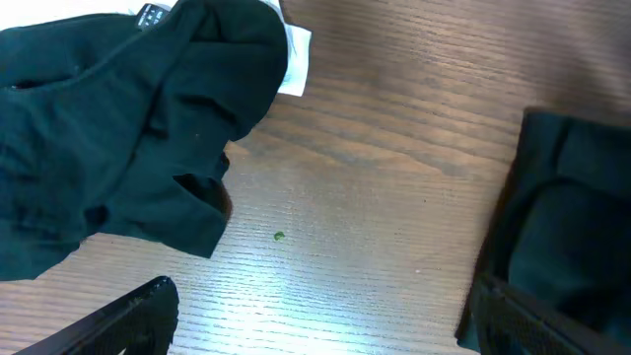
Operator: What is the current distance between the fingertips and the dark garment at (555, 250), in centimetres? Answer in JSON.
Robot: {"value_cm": 25.4}
